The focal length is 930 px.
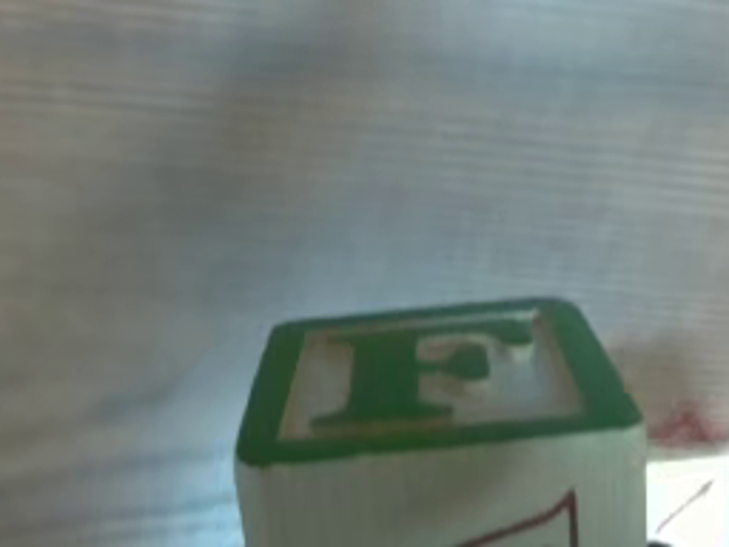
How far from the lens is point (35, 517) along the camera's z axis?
0.875 ft

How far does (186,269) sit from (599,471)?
0.183 m

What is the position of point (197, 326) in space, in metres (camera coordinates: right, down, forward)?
(-0.043, 0.014, 0.246)

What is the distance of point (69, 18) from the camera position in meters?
0.223

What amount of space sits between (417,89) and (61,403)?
126 mm

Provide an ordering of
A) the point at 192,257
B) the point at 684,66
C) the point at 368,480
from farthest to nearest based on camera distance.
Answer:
1. the point at 192,257
2. the point at 684,66
3. the point at 368,480

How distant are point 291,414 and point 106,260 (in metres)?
0.174

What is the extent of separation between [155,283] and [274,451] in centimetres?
17.6

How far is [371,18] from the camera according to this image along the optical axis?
0.219 m

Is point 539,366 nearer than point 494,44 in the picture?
Yes

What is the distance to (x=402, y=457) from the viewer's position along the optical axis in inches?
2.77

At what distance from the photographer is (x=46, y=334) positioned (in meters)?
0.249

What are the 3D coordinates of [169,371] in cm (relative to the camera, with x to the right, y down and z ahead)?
(-5.1, 2.6, 25.1)

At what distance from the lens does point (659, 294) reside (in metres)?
0.238

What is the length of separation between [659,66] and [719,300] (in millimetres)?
64

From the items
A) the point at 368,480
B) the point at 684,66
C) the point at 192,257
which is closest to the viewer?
the point at 368,480

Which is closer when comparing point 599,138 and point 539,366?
point 539,366

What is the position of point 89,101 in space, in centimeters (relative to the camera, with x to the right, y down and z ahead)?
(-6.5, -4.2, 22.9)

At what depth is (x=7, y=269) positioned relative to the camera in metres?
0.244

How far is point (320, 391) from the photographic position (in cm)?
8.2

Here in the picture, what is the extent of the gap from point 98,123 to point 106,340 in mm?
57

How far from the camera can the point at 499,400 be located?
0.076m

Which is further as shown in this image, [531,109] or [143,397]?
[143,397]
